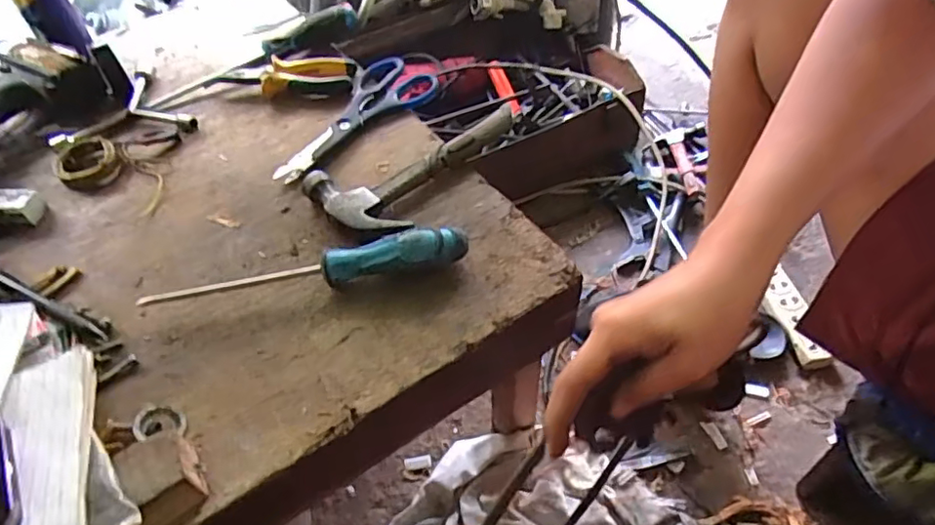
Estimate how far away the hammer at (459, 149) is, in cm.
53.8
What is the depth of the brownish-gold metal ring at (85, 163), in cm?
56.0
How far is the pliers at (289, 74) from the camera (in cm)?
63.3
